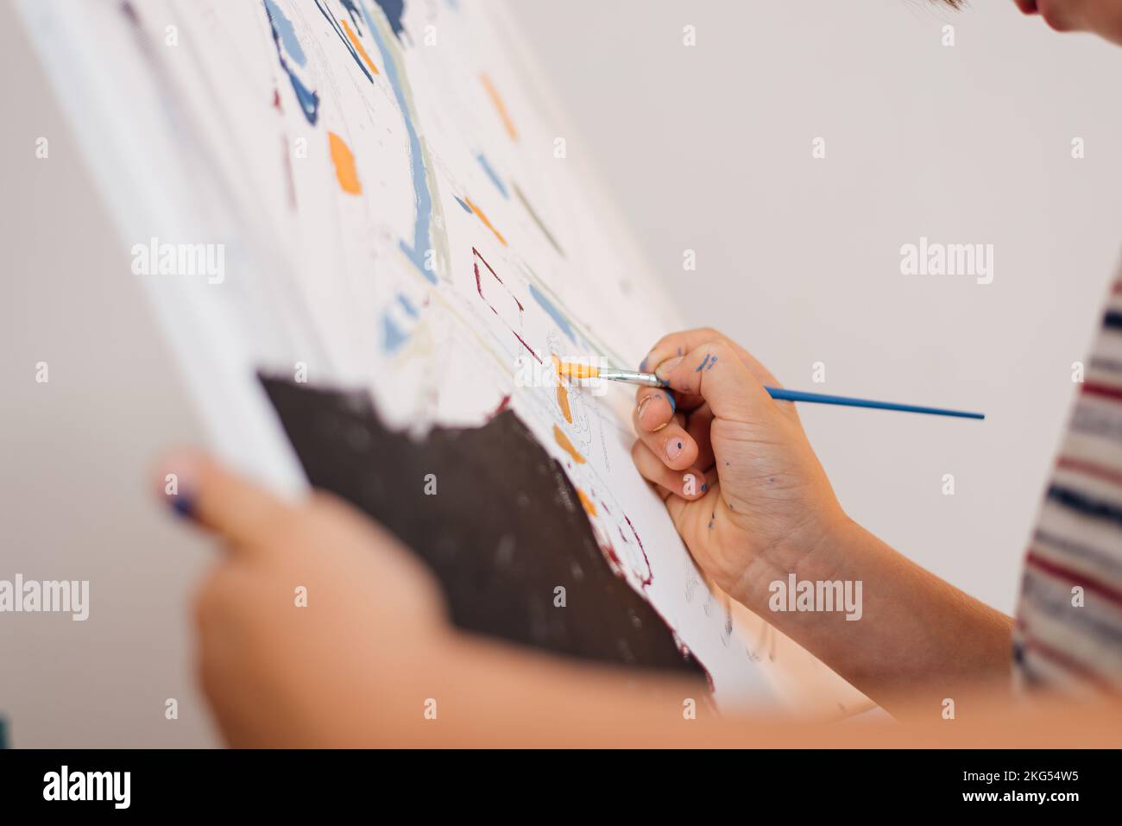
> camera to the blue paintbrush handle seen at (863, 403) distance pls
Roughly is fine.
Approximately 42 centimeters.
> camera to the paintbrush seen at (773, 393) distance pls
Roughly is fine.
Approximately 42 centimeters.
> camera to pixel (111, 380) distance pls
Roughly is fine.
Approximately 35 centimeters.
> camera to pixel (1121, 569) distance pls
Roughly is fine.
Approximately 26 centimeters.
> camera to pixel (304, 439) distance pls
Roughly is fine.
Approximately 25 centimeters.
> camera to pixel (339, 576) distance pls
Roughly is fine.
Approximately 24 centimeters.
